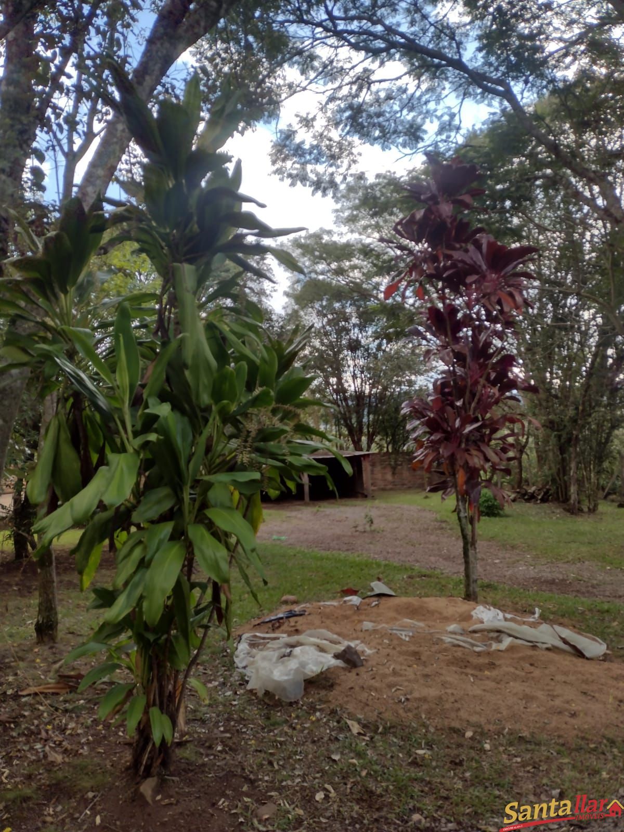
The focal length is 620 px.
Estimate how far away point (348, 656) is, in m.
3.307
